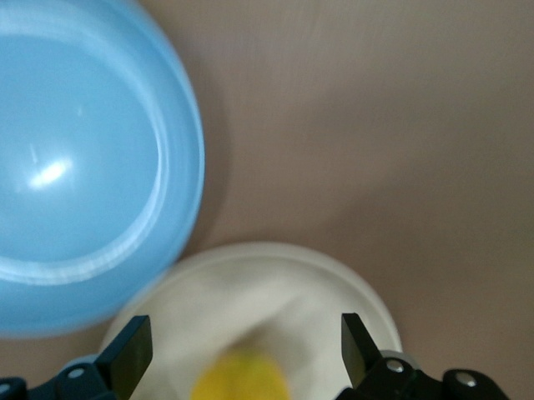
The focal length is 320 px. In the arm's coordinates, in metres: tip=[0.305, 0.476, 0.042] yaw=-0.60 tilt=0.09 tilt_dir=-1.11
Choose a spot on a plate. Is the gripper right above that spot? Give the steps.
Plate: at (274, 279)
Going straight down, the gripper lands at: (245, 282)
Error right in the picture ≈ 0.019 m
Error up in the picture ≈ 0.001 m
Picture right, in the arm's axes = (cos(yaw), sin(yaw)) = (cos(-0.60), sin(-0.60)) = (0.825, -0.565)
Picture up, in the arm's axes = (-sin(yaw), cos(yaw)) = (0.565, 0.825)
Move = error right × picture right + error up × picture up = 0.019 × (0.825, -0.565) + 0.001 × (0.565, 0.825) = (0.016, -0.010) m
New position = tip + move = (0.305, 0.476) + (0.016, -0.010) = (0.321, 0.466) m
Length of the move = √(0.016² + (-0.010)²) = 0.019 m
Lined up (within 0.02 m)? 0.019 < 0.02, so yes
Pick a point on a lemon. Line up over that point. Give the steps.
Lemon: at (243, 380)
Going straight down, the gripper lands at: (245, 282)
Error right in the picture ≈ -0.003 m
Error up in the picture ≈ -0.059 m
Picture right, in the arm's axes = (cos(yaw), sin(yaw)) = (cos(-0.60), sin(-0.60)) = (0.825, -0.565)
Picture up, in the arm's axes = (-sin(yaw), cos(yaw)) = (0.565, 0.825)
Move = error right × picture right + error up × picture up = -0.003 × (0.825, -0.565) + (-0.059) × (0.565, 0.825) = (-0.036, -0.047) m
New position = tip + move = (0.305, 0.476) + (-0.036, -0.047) = (0.269, 0.429) m
Length of the move = √((-0.036)² + (-0.047)²) = 0.059 m
Lined up to begin with (within 0.02 m)? 0.059 ≥ 0.02, so no
